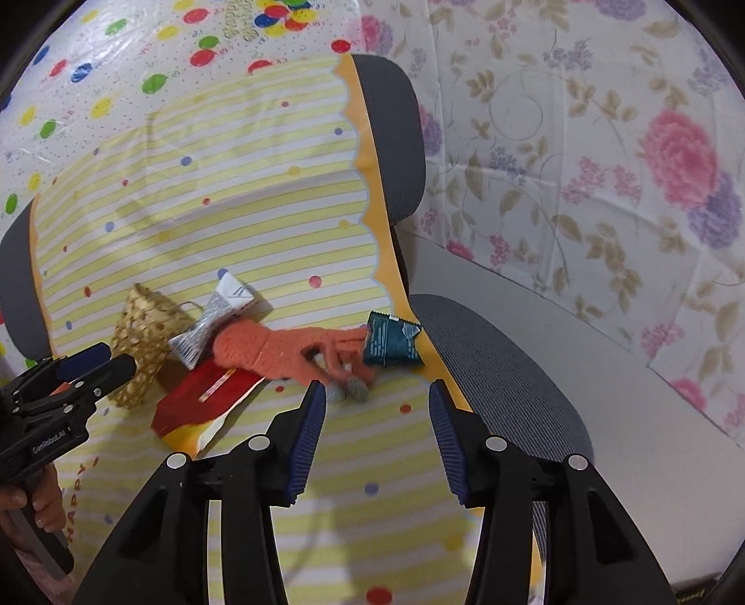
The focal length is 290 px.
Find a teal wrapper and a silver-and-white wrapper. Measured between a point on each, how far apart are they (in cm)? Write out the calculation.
Teal wrapper: at (391, 343), depth ≈ 26.1 cm
Silver-and-white wrapper: at (207, 322), depth ≈ 24.6 cm
Gap across the image ≈ 17.9 cm
Depth gap = 26.1 - 24.6 = 1.5 cm
Distance = sqrt(gap across the image^2 + depth gap^2) = sqrt(17.9^2 + 1.5^2) = 18.0 cm
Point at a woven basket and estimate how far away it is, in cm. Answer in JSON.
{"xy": [140, 345], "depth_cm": 22.4}
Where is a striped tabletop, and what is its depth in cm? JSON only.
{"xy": [280, 224], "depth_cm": 31.3}
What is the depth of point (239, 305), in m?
0.262
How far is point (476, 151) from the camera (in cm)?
39.6
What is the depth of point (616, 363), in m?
0.311
